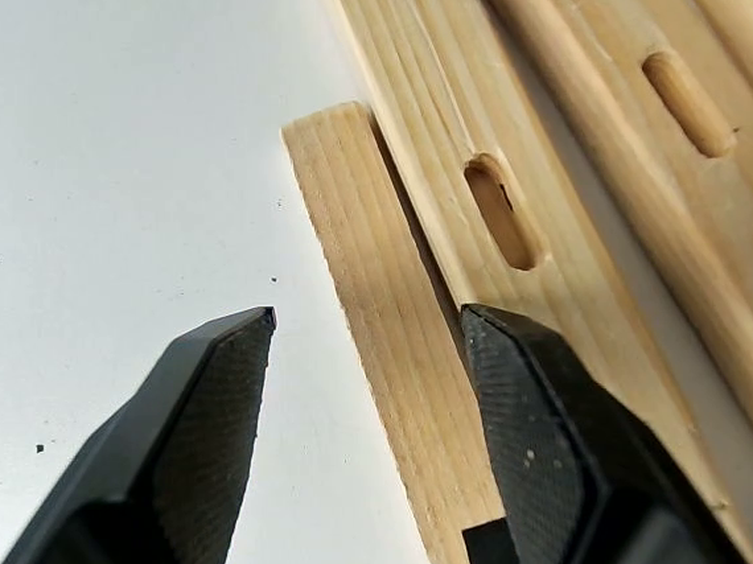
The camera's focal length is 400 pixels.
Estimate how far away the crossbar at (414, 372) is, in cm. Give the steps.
Physical span ~ 12.1 cm
Endpoints: (325, 111), (468, 527)
Span in pixels = sqrt((468 - 325)**2 + (527 - 111)**2) = 440 px
Distance = focal length * physical span / span in pixels = 400 * 12.1 / 440 = 11.0 cm
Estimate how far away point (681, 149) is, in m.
0.100
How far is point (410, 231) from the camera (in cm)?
11.5
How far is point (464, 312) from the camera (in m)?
0.101
